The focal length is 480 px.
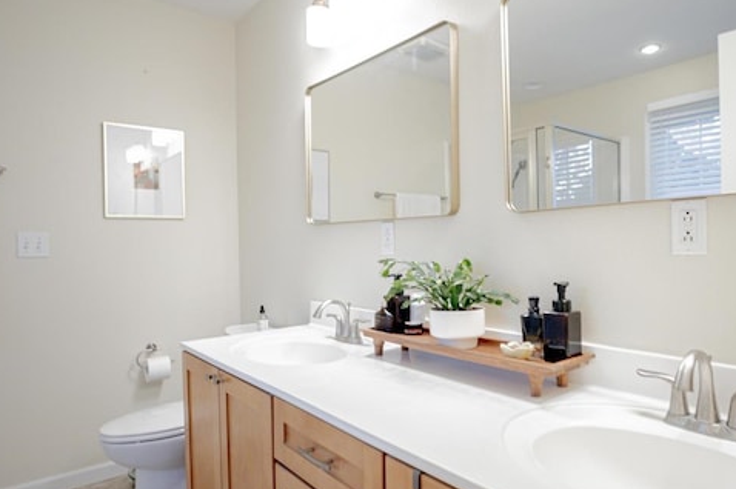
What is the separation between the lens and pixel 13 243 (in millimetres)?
2088

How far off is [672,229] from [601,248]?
0.50 ft

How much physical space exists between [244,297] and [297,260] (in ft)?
2.18

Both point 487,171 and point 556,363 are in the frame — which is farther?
point 487,171

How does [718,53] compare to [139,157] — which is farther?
[139,157]

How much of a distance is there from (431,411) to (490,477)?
0.28 meters

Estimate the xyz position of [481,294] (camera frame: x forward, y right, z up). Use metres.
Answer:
(1.29, 0.30, -0.14)

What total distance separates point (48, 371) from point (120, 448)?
705mm

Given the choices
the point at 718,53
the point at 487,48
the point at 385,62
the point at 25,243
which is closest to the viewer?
the point at 718,53

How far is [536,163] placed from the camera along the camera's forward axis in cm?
128

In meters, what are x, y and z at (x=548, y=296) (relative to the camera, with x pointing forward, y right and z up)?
(1.27, 0.47, -0.14)

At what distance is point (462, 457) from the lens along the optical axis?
30.2 inches

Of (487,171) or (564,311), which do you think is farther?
(487,171)

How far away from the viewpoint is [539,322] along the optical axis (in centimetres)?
119

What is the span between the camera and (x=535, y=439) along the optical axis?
867 mm

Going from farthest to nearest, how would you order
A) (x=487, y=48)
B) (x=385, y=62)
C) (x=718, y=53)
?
(x=385, y=62) > (x=487, y=48) > (x=718, y=53)

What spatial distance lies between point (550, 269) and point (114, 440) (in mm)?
1679

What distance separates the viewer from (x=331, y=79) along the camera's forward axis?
79.2 inches

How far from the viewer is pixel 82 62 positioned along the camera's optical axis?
2.29 meters

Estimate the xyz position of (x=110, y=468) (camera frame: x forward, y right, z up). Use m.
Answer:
(2.28, -1.29, -1.12)

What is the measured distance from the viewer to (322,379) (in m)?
1.23

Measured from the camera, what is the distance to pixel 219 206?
8.86ft

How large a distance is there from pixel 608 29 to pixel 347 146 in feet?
3.36
